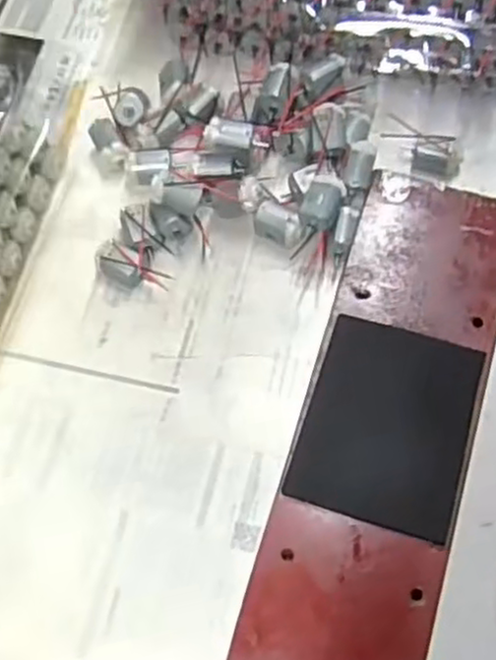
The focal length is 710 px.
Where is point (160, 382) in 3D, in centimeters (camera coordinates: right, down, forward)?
(-4.7, 3.0, 38.4)

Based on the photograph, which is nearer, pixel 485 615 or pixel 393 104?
pixel 485 615

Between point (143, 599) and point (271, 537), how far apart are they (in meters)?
0.073

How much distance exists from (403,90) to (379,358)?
7.60 inches

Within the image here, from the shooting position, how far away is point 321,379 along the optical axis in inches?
13.87

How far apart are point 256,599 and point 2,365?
0.189 m

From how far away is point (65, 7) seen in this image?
501 millimetres

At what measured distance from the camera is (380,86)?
1.522ft

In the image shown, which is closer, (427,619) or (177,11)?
(427,619)

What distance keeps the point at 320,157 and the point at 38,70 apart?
0.647 ft

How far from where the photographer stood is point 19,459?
364 mm

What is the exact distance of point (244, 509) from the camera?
1.157 feet

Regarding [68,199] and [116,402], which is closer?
[116,402]

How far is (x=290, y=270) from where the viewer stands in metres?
0.411

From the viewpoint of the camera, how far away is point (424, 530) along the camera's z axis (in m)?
0.317

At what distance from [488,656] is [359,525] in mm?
89

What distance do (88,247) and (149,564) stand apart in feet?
0.612

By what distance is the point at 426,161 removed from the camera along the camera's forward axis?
1.400ft

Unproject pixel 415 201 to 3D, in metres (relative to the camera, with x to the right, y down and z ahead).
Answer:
(0.091, -0.067, 0.397)

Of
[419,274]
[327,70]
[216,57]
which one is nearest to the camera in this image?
[419,274]

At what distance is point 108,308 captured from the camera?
406 millimetres

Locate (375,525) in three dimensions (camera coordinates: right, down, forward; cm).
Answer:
(5.9, 9.1, 31.9)

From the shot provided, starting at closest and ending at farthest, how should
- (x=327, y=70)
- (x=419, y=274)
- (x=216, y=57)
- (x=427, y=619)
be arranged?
1. (x=427, y=619)
2. (x=419, y=274)
3. (x=327, y=70)
4. (x=216, y=57)
